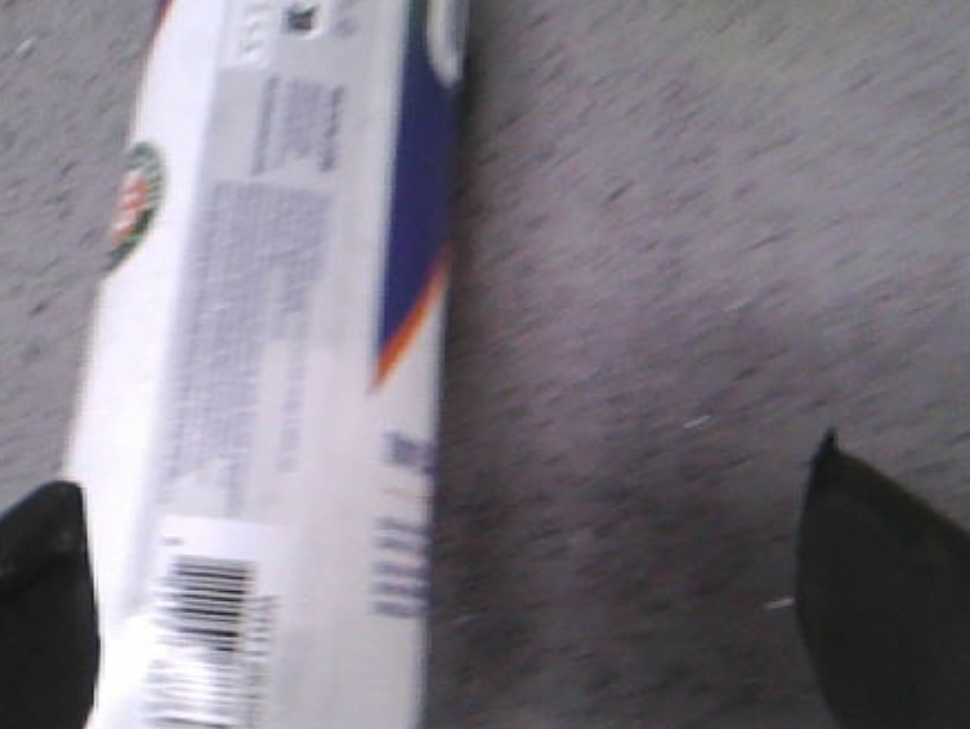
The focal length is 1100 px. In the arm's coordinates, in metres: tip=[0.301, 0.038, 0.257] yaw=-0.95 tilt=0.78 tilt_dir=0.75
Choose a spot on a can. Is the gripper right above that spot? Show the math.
Can: pixel (251, 457)
Going straight down, the gripper lands at: (540, 643)
Error right in the picture ~ -0.047 m
Error up in the picture ~ 0.029 m
Picture right, in the arm's axes = (cos(yaw), sin(yaw)) = (cos(-0.95), sin(-0.95)) = (0.582, -0.813)
Picture up, in the arm's axes = (-sin(yaw), cos(yaw)) = (0.813, 0.582)
Move = error right * picture right + error up * picture up = -0.047 * (0.582, -0.813) + 0.029 * (0.813, 0.582) = (-0.004, 0.055) m
New position = tip + move = (0.301, 0.038) + (-0.004, 0.055) = (0.297, 0.093) m
Distance to move = sqrt((-0.004)**2 + 0.055**2) = 0.055 m
Lined up (within 0.02 m)? 0.055 >= 0.02, so no
